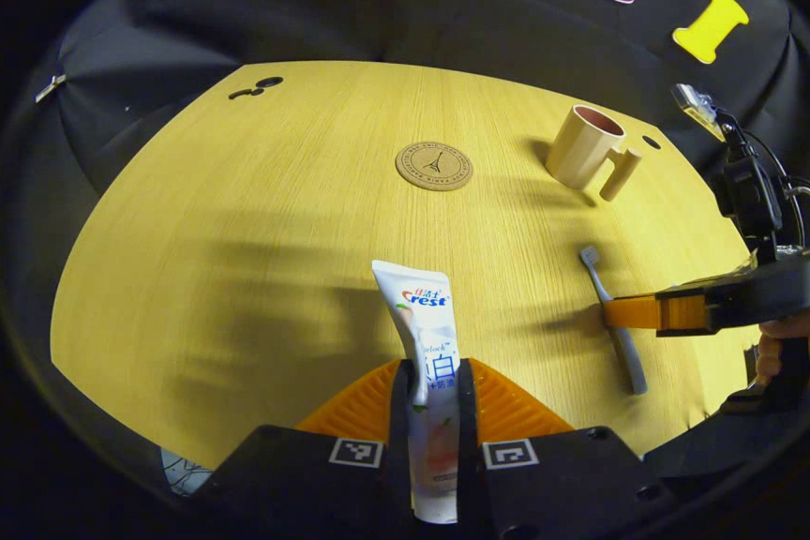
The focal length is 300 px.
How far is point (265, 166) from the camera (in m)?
0.291
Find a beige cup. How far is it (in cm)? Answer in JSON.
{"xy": [591, 135], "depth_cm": 29.3}
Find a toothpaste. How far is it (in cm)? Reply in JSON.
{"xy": [415, 290], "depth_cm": 13.8}
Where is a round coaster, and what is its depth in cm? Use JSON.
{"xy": [432, 163], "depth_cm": 34.1}
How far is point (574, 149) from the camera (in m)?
0.322
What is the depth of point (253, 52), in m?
0.406
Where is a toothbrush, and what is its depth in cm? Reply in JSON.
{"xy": [591, 257], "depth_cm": 28.6}
